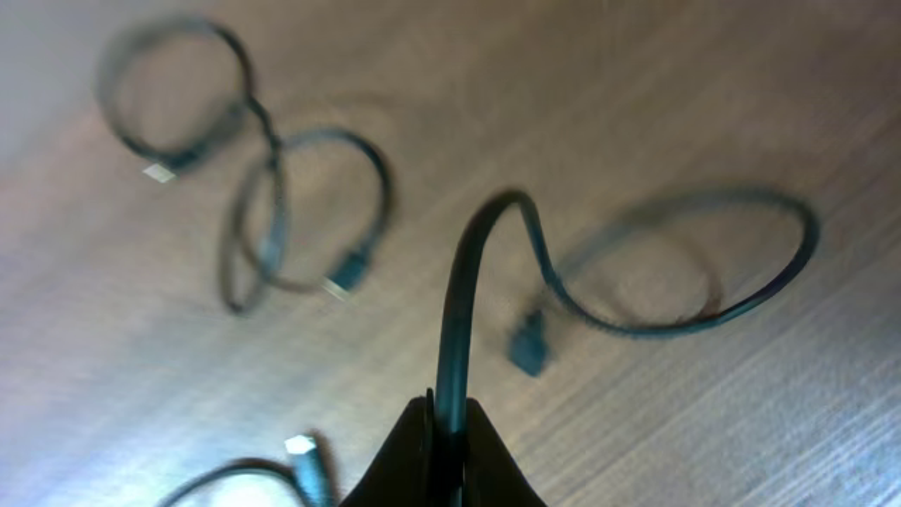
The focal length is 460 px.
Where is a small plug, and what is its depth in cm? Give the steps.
Pixel: (527, 351)
Endpoints: (519, 368), (544, 319)
Span in the image = sqrt((544 - 519)**2 + (368 - 319)**2) = 55 px
True span ~ 2.9 cm
Depth = focal length * true span / span in the image = 460 * 2.9 / 55 = 24.3 cm
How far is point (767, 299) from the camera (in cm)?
23.0
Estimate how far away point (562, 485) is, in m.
0.227
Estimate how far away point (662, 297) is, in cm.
23.9
